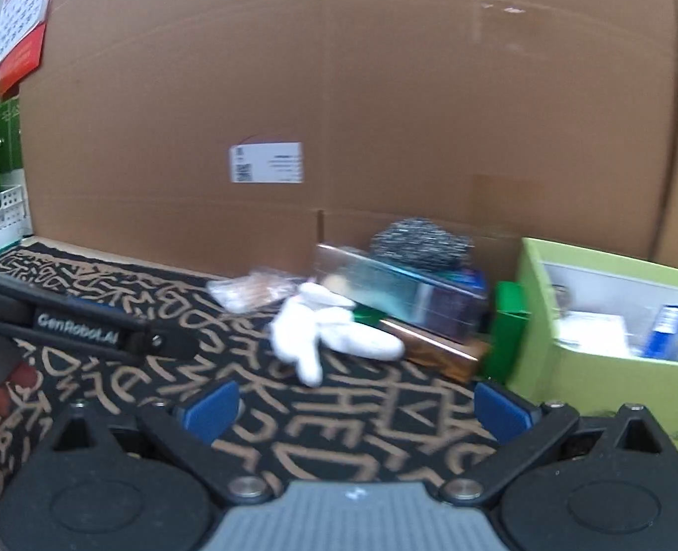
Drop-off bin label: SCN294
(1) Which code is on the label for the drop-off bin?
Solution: SCN294
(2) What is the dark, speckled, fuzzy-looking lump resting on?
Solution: A clear plastic container
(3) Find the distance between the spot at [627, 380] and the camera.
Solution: about 15.0cm
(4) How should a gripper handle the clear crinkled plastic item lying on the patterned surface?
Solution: Pinch it gently by a raised fold, since it looks light and easily crumpled.
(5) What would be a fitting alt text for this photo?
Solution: A gripper faces a small pile of assorted items and an open box on a patterned black surface, with cardboard behind.
